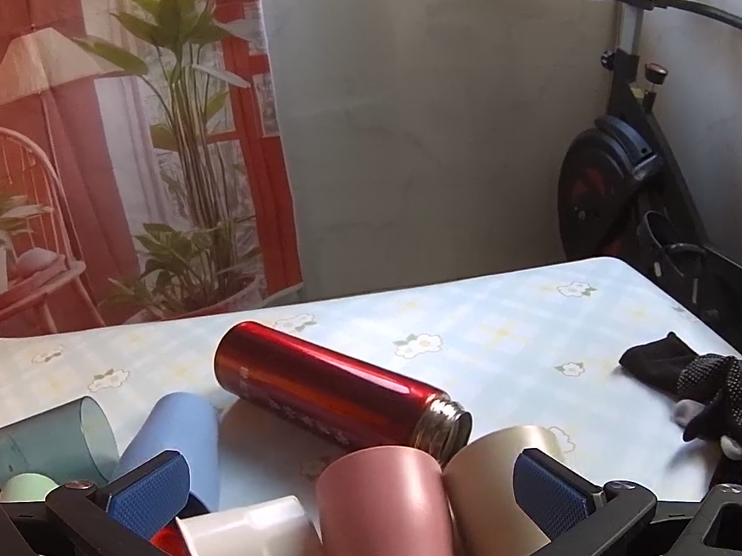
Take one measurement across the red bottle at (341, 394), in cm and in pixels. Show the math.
Physical size ≈ 5.8 cm
Edges: (327, 437), (355, 358)
Size in the image = √((355 − 327)² + (437 − 358)²) = 84 px
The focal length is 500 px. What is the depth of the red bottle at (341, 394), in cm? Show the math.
Distance from the camera = focal length × physical size / size in the image = 500 × 5.8 / 84 = 34.5 cm
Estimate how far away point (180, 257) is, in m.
1.041
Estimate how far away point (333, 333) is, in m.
0.506
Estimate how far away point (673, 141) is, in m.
1.154
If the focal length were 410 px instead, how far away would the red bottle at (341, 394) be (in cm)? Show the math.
Distance from the camera = focal length × physical size / size in the image = 410 × 5.8 / 84 = 28.3 cm
